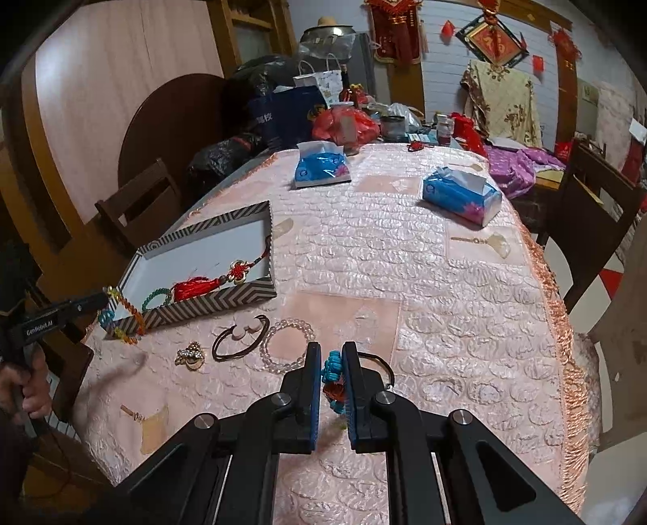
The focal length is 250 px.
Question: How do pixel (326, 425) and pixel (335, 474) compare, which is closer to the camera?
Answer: Pixel (335, 474)

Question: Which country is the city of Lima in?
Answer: Peru

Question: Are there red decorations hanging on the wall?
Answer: yes

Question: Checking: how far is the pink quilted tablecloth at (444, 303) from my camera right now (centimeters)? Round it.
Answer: 26cm

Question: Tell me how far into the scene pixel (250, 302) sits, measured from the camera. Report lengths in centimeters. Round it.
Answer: 31cm

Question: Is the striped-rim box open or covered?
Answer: open

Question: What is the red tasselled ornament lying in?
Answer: a shallow box with a striped rim

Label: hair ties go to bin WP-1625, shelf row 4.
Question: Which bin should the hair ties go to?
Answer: WP-1625

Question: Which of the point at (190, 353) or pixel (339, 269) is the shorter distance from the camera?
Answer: The point at (190, 353)

